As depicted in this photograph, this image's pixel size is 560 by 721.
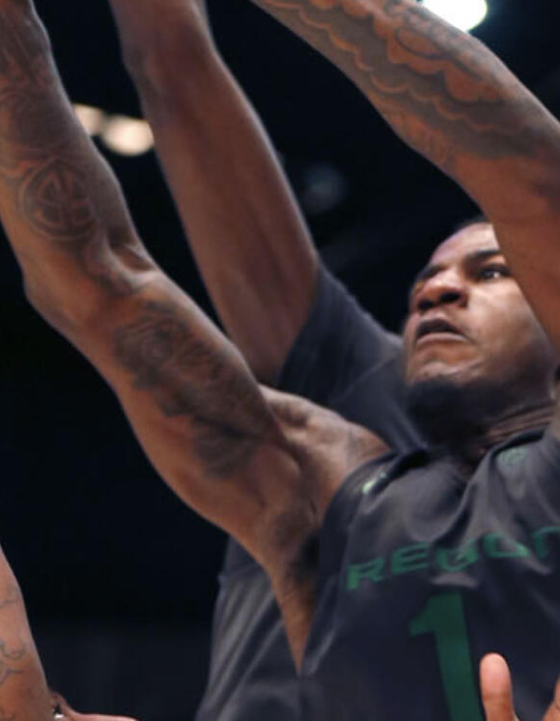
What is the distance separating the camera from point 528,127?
8.76ft

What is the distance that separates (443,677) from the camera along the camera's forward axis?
8.97 ft

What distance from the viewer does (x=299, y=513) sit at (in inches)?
122

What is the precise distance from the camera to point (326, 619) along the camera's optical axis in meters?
2.90

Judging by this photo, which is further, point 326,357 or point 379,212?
point 379,212

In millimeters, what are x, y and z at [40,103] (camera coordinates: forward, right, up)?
(3090, -371, 395)

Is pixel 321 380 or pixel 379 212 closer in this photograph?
pixel 321 380

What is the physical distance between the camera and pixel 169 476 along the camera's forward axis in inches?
124

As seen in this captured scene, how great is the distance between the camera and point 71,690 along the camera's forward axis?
440 inches

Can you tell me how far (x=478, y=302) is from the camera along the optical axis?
311cm

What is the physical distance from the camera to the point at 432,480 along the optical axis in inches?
117

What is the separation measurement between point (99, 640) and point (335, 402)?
8.06 m

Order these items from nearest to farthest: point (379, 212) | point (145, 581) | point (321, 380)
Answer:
point (321, 380), point (379, 212), point (145, 581)

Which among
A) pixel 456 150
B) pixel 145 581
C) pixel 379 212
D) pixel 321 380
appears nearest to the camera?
pixel 456 150

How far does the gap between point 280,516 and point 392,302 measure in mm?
6172

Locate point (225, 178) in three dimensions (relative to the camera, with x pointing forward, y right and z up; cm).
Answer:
(355, -10, 32)

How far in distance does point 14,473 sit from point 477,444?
7.81 meters

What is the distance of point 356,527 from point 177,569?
27.8 feet

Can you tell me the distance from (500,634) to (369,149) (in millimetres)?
5425

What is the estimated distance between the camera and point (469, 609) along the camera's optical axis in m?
2.76

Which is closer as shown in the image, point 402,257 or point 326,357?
point 326,357

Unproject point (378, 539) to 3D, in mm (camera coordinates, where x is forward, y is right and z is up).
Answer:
(2900, 143, -261)

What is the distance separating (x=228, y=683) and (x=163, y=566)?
7.97m
